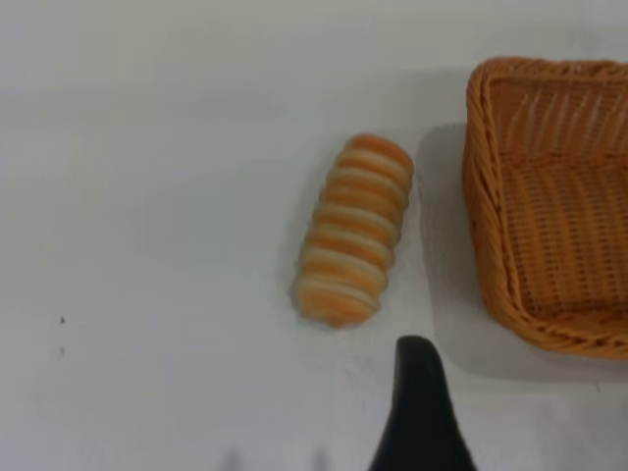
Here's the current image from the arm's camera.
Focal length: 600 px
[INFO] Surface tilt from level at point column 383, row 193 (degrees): 13 degrees
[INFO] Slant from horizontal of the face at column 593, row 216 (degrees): 3 degrees
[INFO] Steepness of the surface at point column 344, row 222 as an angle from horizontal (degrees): 17 degrees
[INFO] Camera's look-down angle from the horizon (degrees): 66 degrees
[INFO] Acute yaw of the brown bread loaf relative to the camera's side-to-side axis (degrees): 73 degrees
